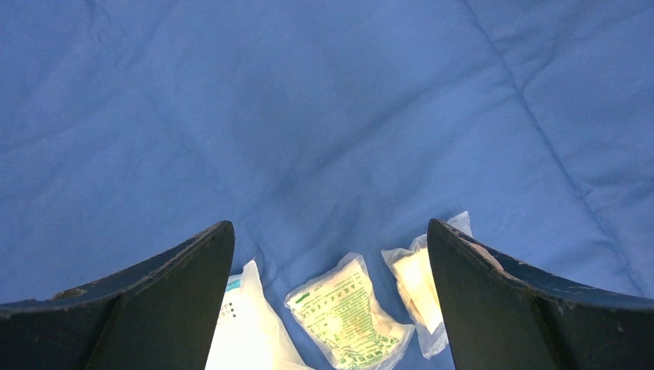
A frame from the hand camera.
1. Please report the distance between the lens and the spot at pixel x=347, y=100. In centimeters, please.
I'd say 33.2 cm.
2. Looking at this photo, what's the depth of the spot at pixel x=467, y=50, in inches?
The camera is 13.0 in from the spot at pixel x=467, y=50.
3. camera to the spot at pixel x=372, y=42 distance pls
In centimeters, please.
The camera is 33.1 cm from the spot at pixel x=372, y=42.
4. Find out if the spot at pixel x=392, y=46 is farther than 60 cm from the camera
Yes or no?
No
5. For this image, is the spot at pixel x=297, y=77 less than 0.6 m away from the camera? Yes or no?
Yes
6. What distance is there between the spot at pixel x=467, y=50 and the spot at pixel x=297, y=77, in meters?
Straight line: 0.172 m.
